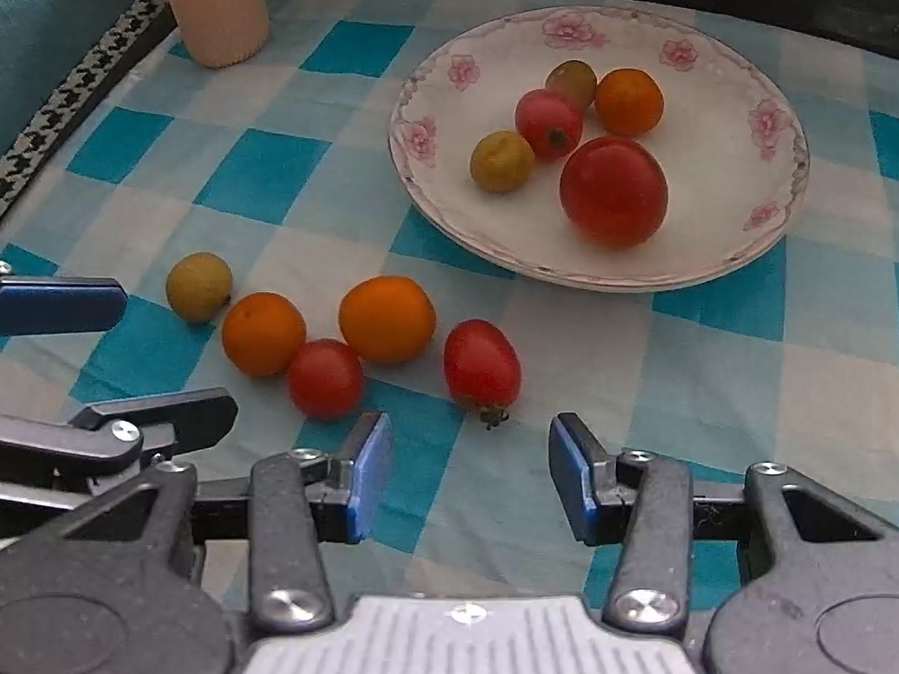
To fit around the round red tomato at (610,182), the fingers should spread 43 mm.
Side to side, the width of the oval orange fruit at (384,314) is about 33 mm.
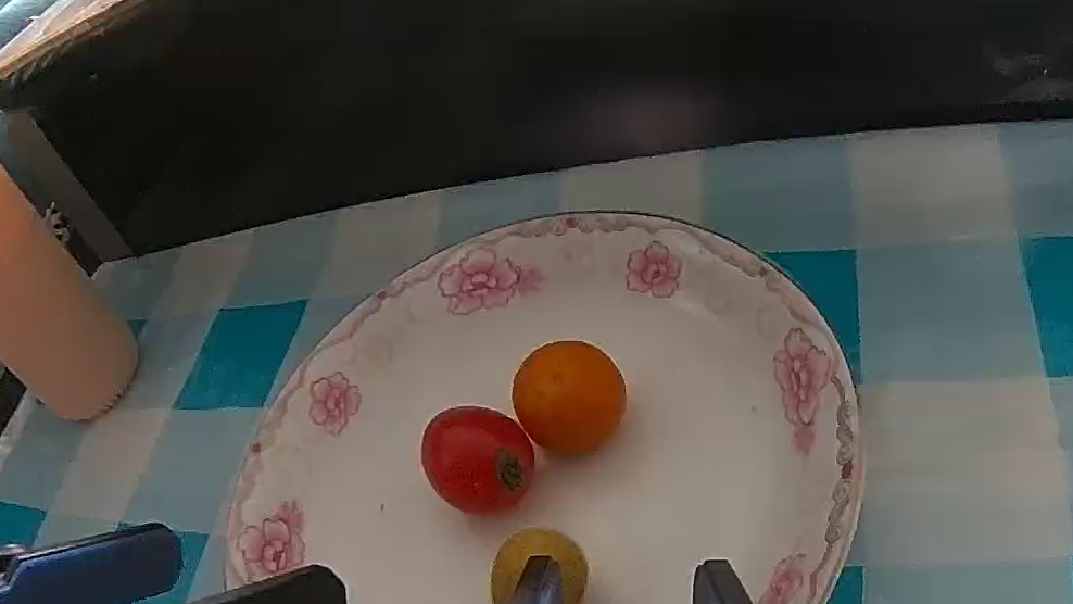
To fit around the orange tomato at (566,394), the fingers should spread 31 mm.
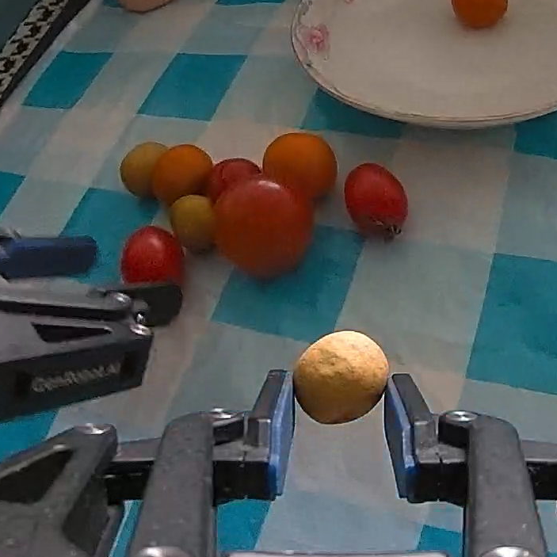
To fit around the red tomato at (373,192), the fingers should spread 26 mm.
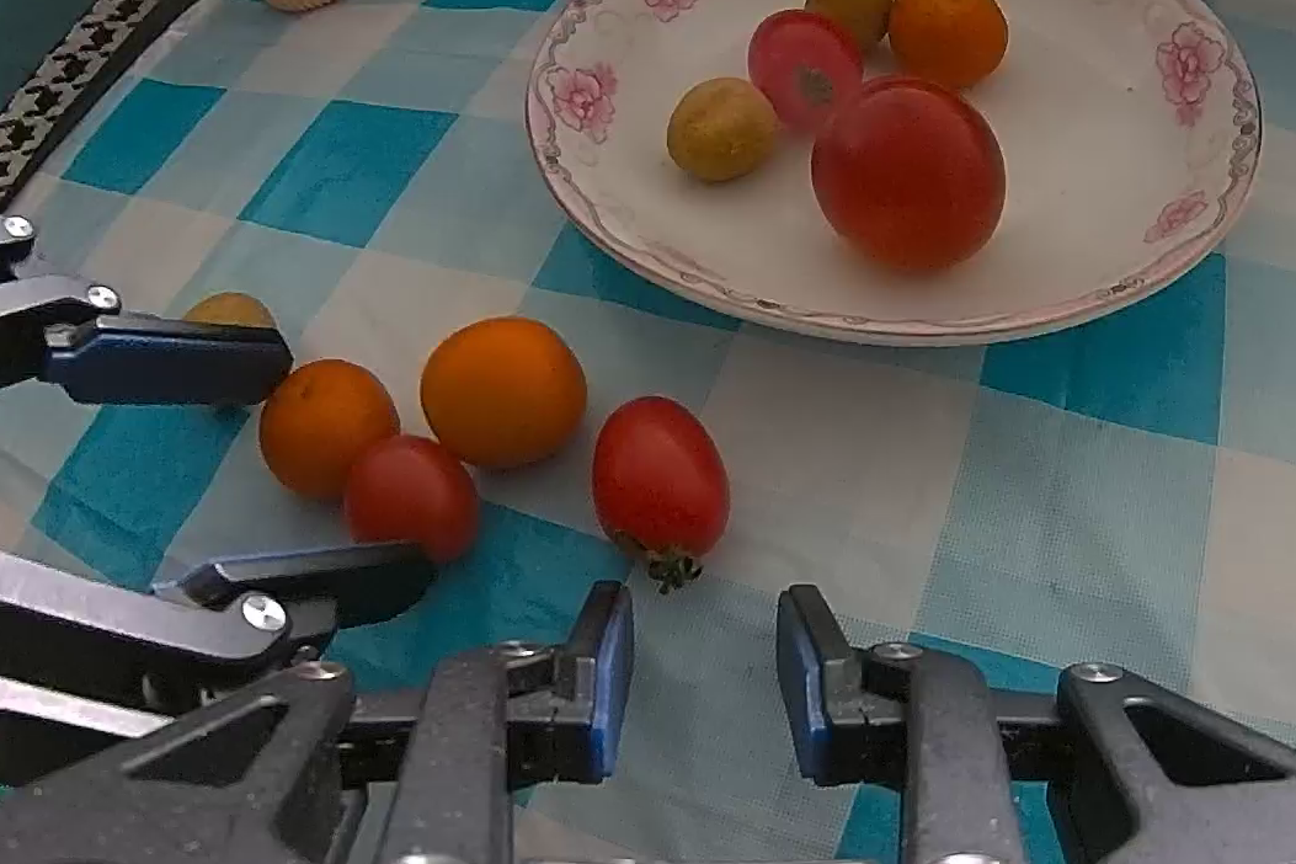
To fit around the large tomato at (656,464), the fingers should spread 31 mm.
